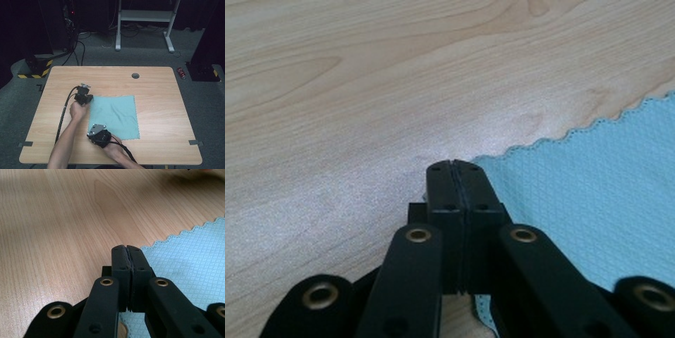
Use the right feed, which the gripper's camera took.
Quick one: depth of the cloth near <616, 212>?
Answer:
Depth: 12.1 centimetres.
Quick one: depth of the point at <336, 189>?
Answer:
Depth: 11.0 centimetres.
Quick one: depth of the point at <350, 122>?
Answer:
Depth: 12.2 centimetres.
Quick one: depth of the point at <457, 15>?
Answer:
Depth: 15.4 centimetres.
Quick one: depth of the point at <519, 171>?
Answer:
Depth: 12.3 centimetres.
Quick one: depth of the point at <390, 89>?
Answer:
Depth: 13.1 centimetres.
